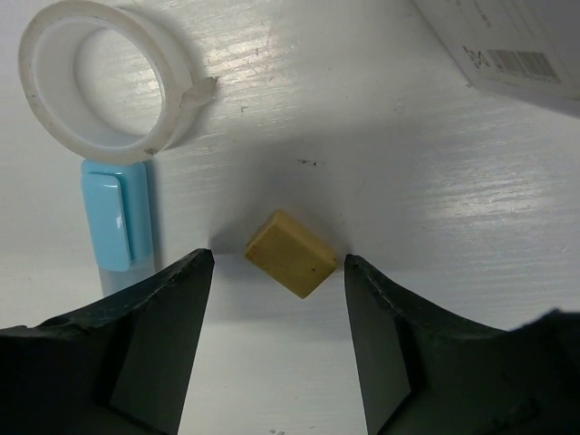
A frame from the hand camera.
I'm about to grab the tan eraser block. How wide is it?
Side to side, the width of the tan eraser block is about 33 mm.

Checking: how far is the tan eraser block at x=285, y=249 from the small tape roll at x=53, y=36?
Going straight from the tan eraser block at x=285, y=249 to the small tape roll at x=53, y=36 covers 104 mm.

